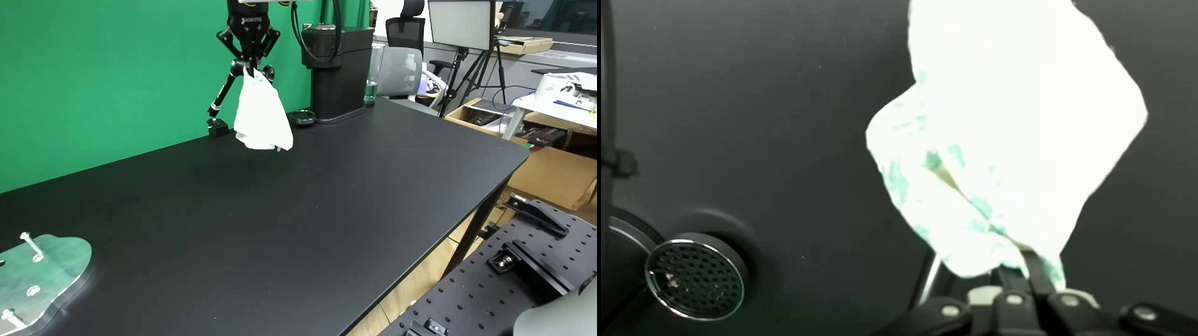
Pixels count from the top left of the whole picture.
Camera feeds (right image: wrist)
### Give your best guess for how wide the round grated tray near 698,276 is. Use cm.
8.9 centimetres

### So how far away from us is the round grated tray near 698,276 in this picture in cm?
42.8 centimetres

